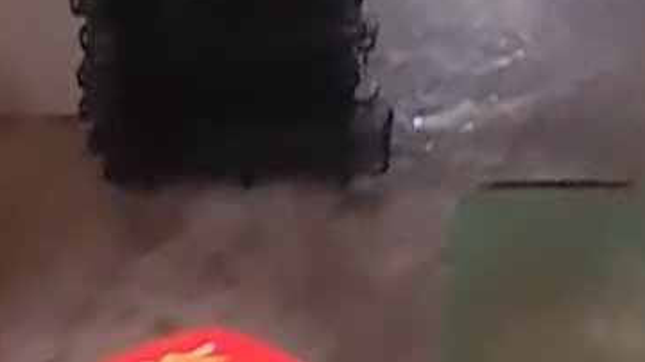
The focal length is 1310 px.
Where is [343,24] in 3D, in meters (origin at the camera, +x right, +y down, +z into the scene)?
(0.038, -0.282, 2.375)

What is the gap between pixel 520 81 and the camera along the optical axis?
2.929 meters

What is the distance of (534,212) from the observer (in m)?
1.484

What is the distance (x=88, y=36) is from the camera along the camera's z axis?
7.197ft

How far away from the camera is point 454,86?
8.888ft

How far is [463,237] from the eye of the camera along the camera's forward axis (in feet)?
4.991

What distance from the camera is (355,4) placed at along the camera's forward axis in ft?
8.031

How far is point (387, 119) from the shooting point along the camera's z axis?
2543 mm

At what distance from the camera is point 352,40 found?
241.8cm

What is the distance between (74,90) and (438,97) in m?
0.758

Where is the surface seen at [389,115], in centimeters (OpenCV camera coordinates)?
(13.1, -12.7, 254.3)

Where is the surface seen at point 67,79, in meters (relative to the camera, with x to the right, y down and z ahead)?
(-0.422, -0.167, 2.205)

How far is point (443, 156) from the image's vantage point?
2224mm

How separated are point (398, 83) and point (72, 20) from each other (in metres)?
0.715
